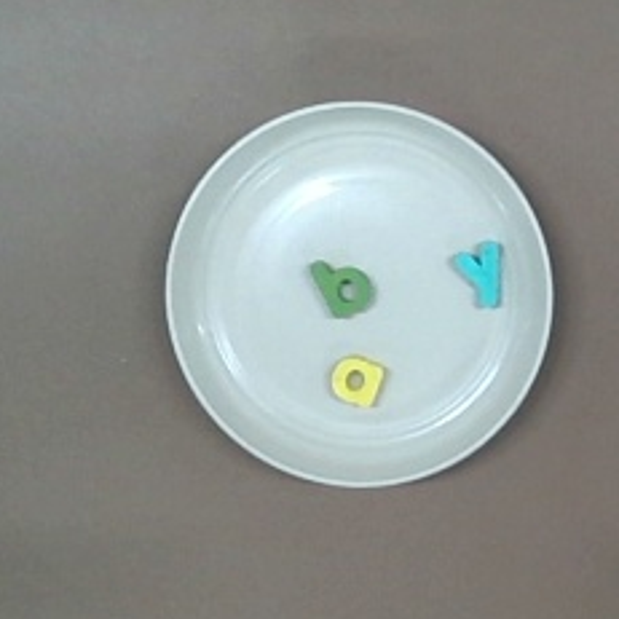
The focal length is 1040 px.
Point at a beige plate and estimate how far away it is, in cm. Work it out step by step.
Pixel: (293, 183)
Opposite edges: (164, 294), (553, 294)
Size in pixels = 553 − 164 = 389 px
Actual size ≈ 20.0 cm
Distance = focal length × actual size / size in pixels = 1040 × 20.0 / 389 = 53.5 cm
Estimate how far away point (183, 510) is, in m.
0.577
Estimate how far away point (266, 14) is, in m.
0.539
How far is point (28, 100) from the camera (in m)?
0.549
